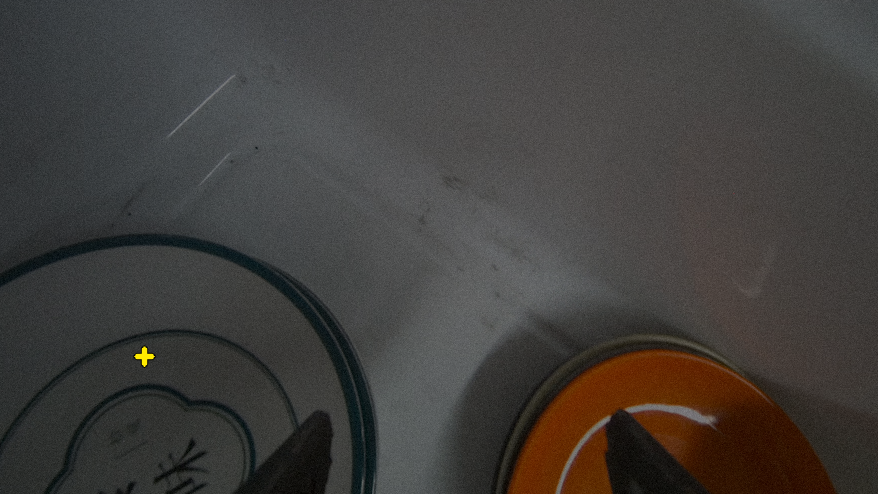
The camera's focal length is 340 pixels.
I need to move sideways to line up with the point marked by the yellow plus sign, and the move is 137 mm to the left.
